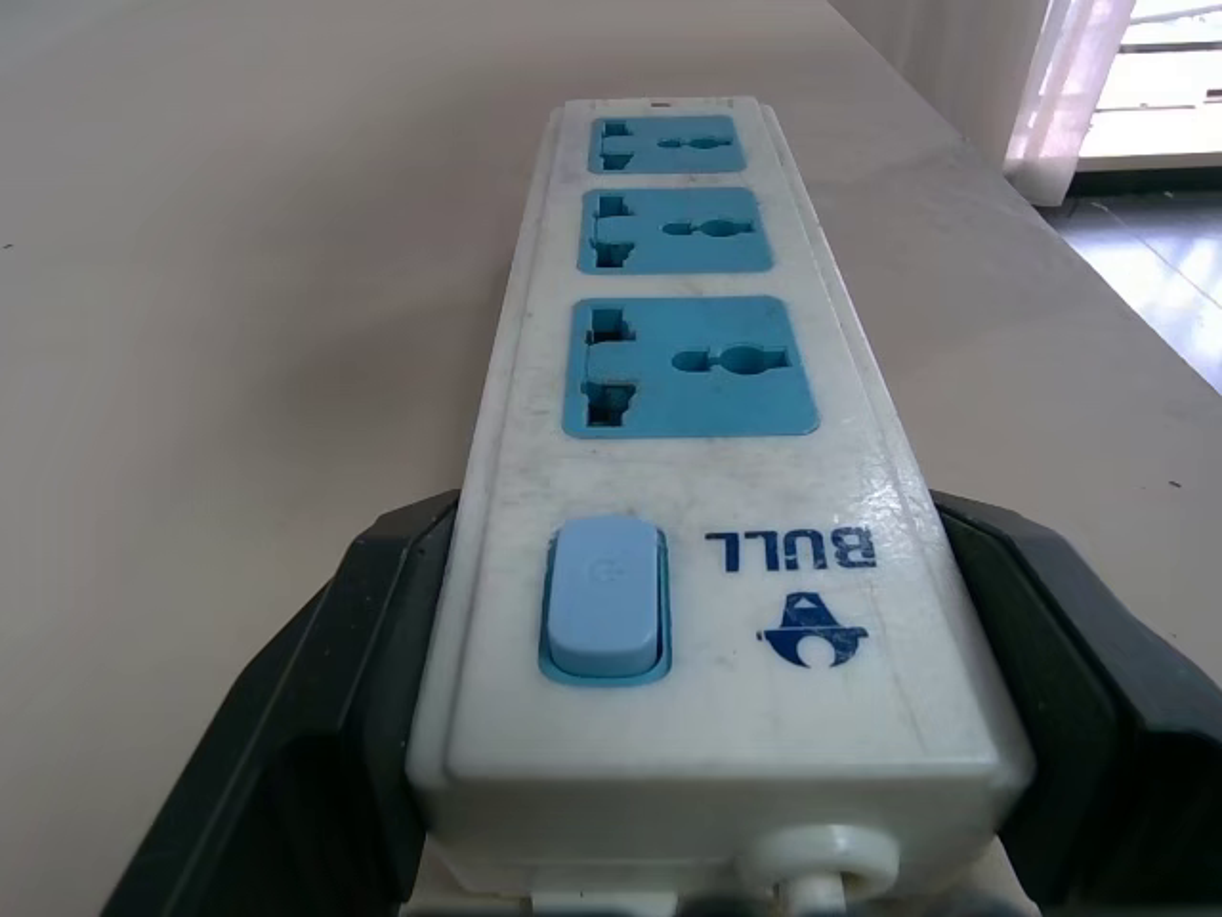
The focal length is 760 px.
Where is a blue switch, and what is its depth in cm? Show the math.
Position in the image: (604, 610)
Edge pixels: (547, 599), (665, 599)
Apparent span = 665 - 547 = 118 px
Actual span ≈ 1.1 cm
Depth = focal length · actual span / apparent span = 760 · 1.1 / 118 = 7.1 cm
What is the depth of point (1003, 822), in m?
0.068
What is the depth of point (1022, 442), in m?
0.140
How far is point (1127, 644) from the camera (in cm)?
6.2
